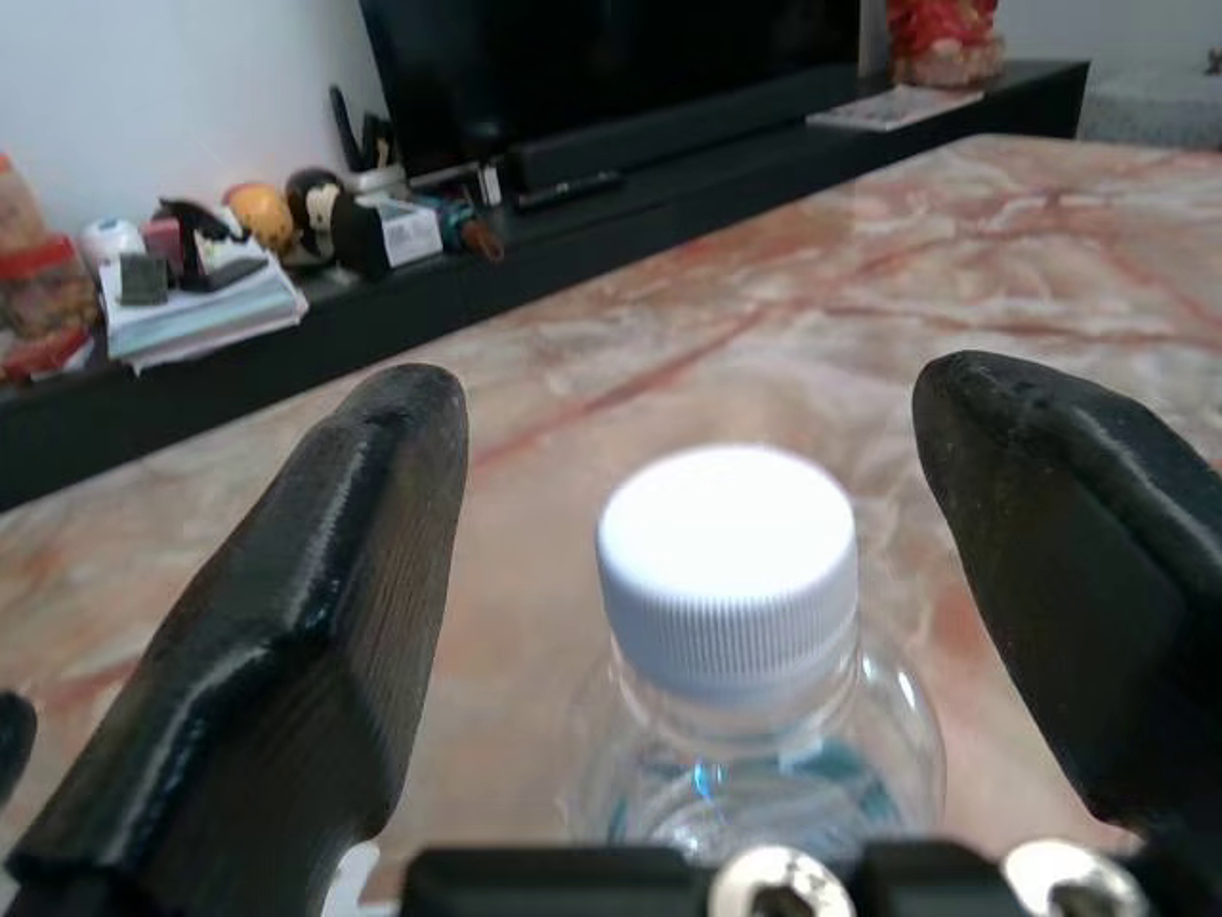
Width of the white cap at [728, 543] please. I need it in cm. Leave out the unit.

2.6

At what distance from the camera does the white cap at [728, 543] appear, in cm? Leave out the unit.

8.1

